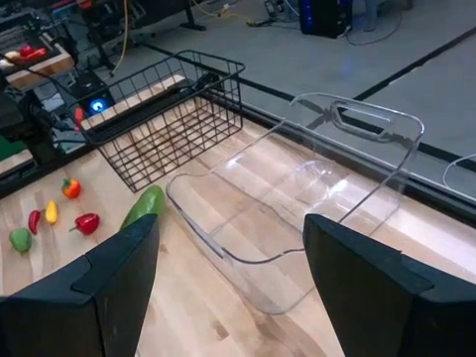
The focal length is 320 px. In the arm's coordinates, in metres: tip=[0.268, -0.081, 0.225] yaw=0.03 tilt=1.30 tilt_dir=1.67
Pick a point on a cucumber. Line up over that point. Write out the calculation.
Cucumber: at (152, 201)
Where the gripper would land: below the image
Gap right in the image ≈ -0.147 m
Gap up in the image ≈ 0.273 m
Image right, in the arm's axes = (cos(yaw), sin(yaw)) = (cos(0.03), sin(0.03)) = (1.000, 0.030)
Image up, in the arm's axes = (-sin(yaw), cos(yaw)) = (-0.030, 1.000)
Move = gap right × image right + gap up × image up = -0.147 × (1.000, 0.030) + 0.273 × (-0.030, 1.000) = (-0.155, 0.269) m
New position = tip + move = (0.268, -0.081) + (-0.155, 0.269) = (0.113, 0.188) m
Distance to move = √((-0.155)² + 0.269²) = 0.310 m
Lined up already (within 0.02 m)? 0.310 ≥ 0.02, so no
